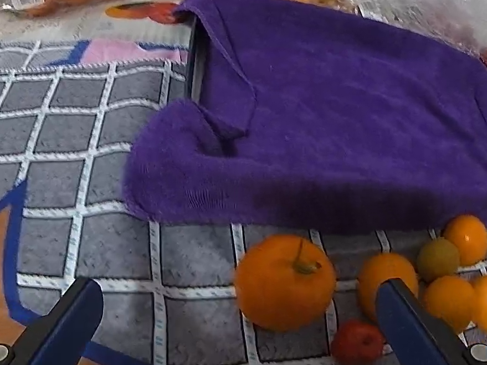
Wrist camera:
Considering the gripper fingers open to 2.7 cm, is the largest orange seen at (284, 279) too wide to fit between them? yes
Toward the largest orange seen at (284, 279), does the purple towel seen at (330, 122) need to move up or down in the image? down
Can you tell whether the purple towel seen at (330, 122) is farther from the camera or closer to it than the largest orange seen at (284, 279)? farther
